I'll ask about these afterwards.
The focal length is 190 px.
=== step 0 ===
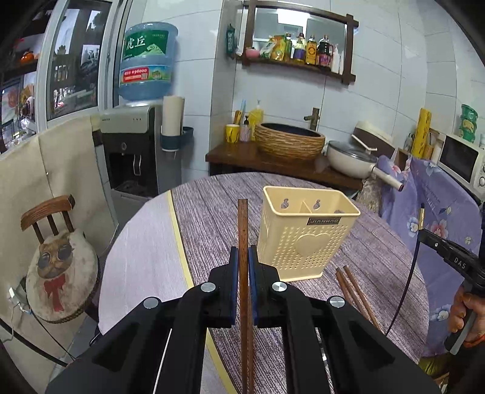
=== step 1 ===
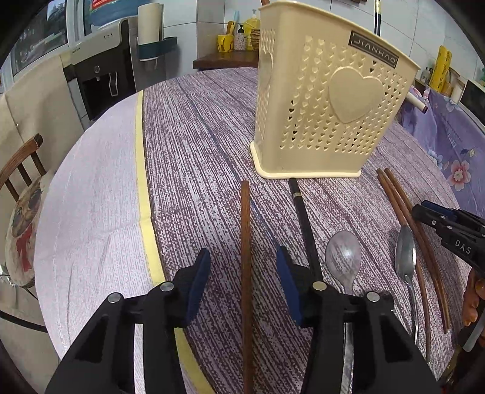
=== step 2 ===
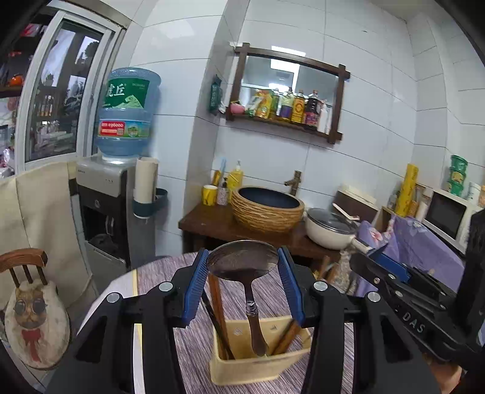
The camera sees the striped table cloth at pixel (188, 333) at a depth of 31.8 cm.
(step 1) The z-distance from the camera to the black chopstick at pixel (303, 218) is 14.8 cm.
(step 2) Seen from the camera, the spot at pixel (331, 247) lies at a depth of 77.7 cm.
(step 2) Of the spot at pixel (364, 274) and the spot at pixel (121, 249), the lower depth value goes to the spot at pixel (364, 274).
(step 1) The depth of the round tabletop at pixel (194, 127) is 22.3 cm.
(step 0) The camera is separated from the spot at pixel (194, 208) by 45.9 cm.
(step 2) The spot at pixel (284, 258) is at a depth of 10.3 cm.
